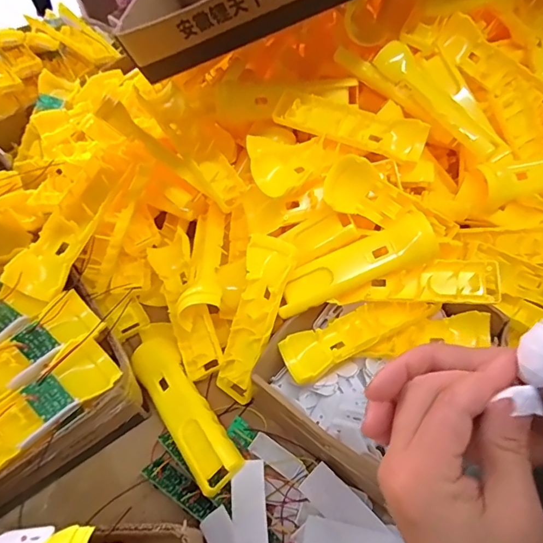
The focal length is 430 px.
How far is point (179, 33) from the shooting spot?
48.0cm

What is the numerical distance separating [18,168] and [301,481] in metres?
0.504

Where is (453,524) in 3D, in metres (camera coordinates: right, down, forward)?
(0.071, 0.099, 0.160)

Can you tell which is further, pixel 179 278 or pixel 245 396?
pixel 179 278

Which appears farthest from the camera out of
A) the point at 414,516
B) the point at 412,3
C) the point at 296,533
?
the point at 412,3

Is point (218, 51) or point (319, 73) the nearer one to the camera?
point (218, 51)

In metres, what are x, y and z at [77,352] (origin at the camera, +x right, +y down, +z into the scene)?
(-0.166, 0.071, 0.391)

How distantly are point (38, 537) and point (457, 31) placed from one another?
619 mm

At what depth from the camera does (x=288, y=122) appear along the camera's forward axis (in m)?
0.469

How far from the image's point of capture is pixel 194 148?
17.96 inches

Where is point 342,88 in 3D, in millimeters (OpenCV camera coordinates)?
(84, -212, 493)

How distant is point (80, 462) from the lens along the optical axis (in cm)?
40.6

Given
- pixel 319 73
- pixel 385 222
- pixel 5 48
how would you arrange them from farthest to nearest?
pixel 5 48, pixel 319 73, pixel 385 222

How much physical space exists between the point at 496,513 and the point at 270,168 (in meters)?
0.343

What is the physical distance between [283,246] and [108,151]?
21.7 cm

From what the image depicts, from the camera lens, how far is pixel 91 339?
402mm

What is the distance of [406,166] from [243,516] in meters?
0.358

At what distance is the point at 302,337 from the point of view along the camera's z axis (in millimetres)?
416

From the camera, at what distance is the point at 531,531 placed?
0.519 ft

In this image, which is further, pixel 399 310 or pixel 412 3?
pixel 412 3

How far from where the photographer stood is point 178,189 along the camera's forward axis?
48.6 cm

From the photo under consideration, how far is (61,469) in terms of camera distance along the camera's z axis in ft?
1.298

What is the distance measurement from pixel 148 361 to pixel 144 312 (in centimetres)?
8.0
